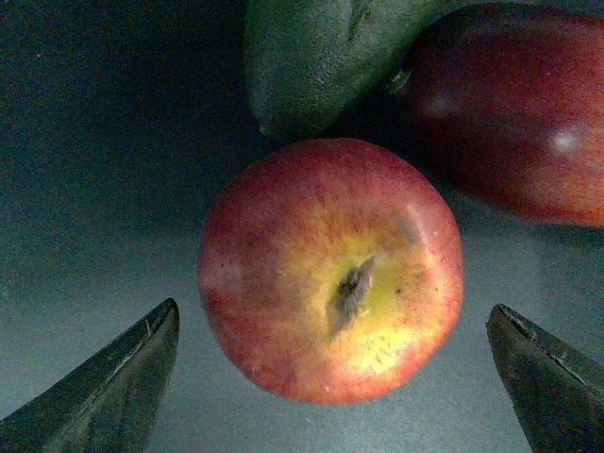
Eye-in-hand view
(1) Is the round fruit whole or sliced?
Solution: Whole, not sliced
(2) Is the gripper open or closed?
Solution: It is open
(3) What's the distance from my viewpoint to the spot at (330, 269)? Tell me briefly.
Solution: Roughly 81mm from the viewpoint.
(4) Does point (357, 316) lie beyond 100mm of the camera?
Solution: no
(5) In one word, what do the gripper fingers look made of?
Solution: Plastic
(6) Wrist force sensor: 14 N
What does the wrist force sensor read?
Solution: The wrist force sensor reads 14 N.
